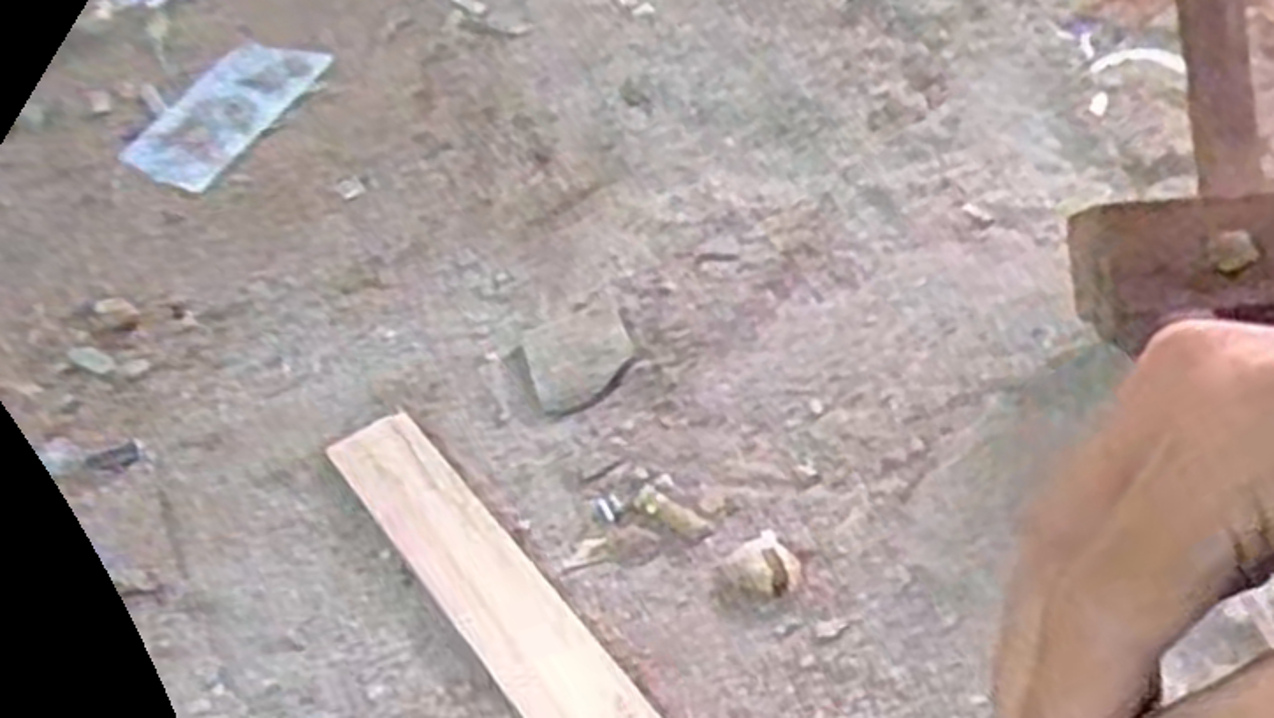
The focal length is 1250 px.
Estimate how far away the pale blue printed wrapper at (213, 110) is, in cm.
76.3
